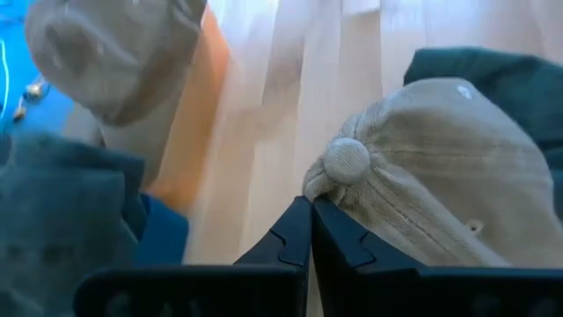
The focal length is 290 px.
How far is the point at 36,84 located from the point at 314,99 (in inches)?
119.56

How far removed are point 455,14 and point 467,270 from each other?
35.5cm

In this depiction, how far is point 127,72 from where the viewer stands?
0.269 meters

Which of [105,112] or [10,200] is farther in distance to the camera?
[105,112]

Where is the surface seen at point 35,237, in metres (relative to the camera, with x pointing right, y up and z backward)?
(-0.170, -0.052, -0.193)

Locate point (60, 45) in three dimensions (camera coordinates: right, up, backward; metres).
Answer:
(-0.219, 0.113, -0.276)

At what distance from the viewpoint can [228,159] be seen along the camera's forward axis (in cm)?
33.5

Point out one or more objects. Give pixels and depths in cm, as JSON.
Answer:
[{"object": "top button", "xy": [346, 158], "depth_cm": 10.6}]

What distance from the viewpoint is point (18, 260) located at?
0.625ft

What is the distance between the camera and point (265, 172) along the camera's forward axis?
311mm

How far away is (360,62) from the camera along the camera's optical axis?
32.3 centimetres

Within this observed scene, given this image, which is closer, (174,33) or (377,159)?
(377,159)

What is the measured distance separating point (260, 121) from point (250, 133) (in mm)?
19

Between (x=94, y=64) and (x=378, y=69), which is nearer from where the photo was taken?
(x=94, y=64)

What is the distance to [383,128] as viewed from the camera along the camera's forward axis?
11.9cm

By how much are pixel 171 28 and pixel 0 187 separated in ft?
0.658

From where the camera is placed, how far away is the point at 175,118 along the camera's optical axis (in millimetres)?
293

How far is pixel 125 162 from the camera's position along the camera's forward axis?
254 millimetres
